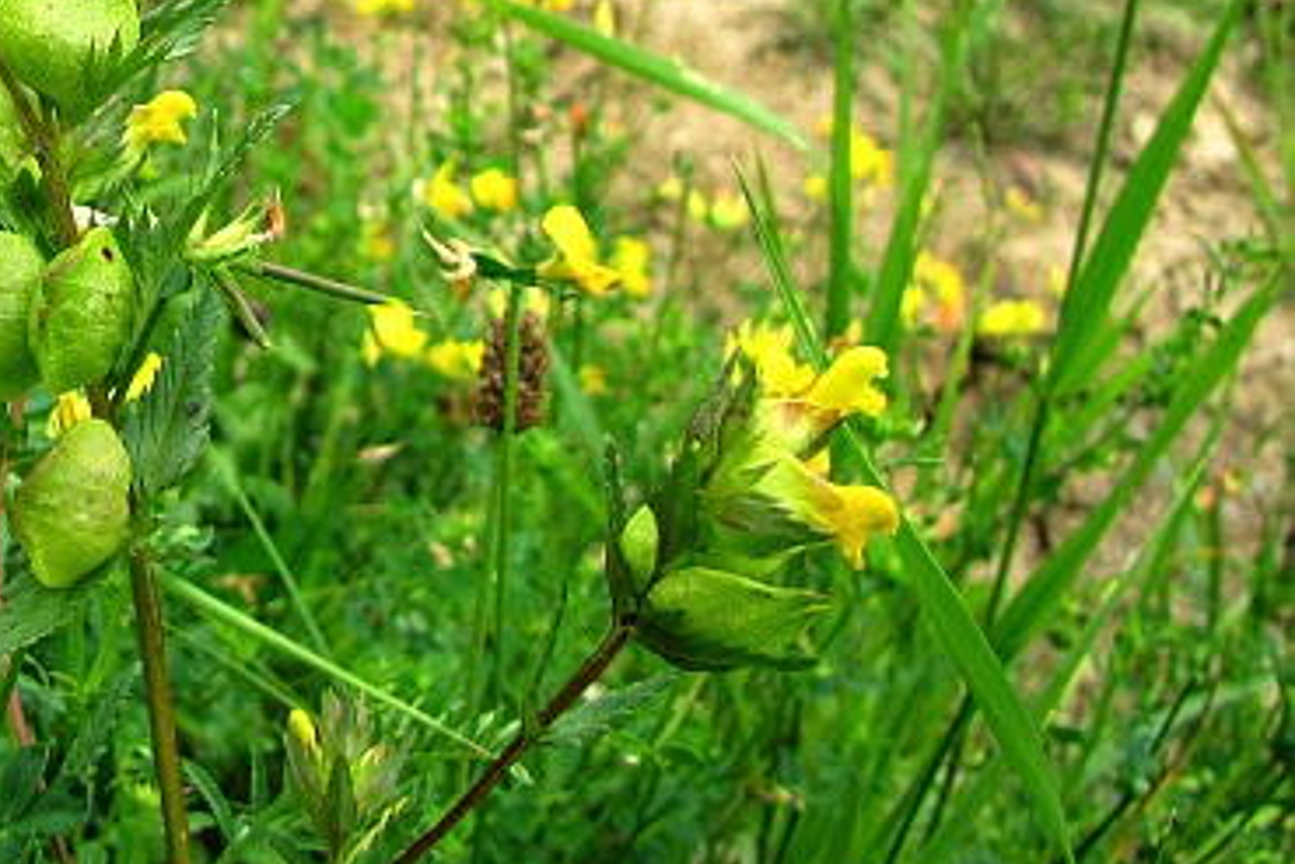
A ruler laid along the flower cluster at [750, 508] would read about 0.04 metres.
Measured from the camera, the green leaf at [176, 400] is 0.32 metres away.
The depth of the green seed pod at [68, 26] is 0.30 metres.
